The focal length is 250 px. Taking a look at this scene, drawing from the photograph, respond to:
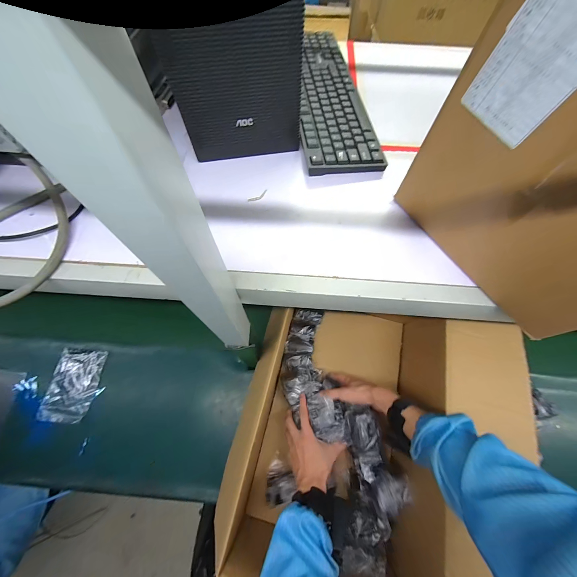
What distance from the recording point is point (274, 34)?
28.5cm

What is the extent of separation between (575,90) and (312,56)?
1.639ft

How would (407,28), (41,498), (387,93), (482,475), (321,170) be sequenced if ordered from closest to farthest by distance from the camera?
(482,475) < (321,170) < (387,93) < (41,498) < (407,28)

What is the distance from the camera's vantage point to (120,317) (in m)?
0.709

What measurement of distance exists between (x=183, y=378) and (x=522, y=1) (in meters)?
0.851

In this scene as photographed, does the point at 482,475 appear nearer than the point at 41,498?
Yes

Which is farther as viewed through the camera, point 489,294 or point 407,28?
point 407,28

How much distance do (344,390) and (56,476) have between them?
0.737 metres

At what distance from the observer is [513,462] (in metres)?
0.292

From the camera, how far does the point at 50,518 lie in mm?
1106

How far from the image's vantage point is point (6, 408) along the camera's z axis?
677mm

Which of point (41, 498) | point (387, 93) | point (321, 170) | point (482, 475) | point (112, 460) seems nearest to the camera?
point (482, 475)

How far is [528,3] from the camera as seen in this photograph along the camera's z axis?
17.7 centimetres

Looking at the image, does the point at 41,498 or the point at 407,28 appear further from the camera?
the point at 407,28

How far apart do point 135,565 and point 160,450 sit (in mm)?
919

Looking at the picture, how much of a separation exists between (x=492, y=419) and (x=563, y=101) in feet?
1.533

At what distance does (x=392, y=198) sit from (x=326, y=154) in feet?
0.397

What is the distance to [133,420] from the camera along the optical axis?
678 mm

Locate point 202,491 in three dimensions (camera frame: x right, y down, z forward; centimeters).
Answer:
(-20.9, 49.4, 60.5)

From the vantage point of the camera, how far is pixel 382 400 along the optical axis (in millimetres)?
467

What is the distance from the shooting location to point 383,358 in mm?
648

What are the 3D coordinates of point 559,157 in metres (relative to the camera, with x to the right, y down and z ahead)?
(0.215, -0.104, 0.197)

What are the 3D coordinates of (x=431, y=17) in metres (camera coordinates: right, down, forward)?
(0.457, -0.866, 0.795)
